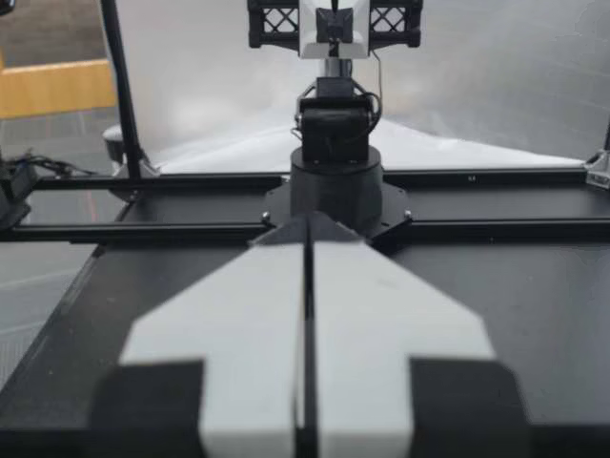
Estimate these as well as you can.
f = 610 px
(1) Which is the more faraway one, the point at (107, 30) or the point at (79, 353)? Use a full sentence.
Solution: In terms of distance to the camera, between the point at (107, 30) and the point at (79, 353) the larger belongs to the point at (107, 30).
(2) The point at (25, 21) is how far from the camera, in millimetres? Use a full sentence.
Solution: Judging by eye, the point at (25, 21) is 3251 mm from the camera.
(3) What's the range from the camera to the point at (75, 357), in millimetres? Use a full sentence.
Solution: Measured from the camera, the point at (75, 357) is 593 mm away.
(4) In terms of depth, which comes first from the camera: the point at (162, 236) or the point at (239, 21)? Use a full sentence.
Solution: Between the point at (162, 236) and the point at (239, 21), the one that comes first in depth is the point at (162, 236).
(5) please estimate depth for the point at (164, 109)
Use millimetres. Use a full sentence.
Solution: In this image, the depth of the point at (164, 109) is roughly 982 mm.
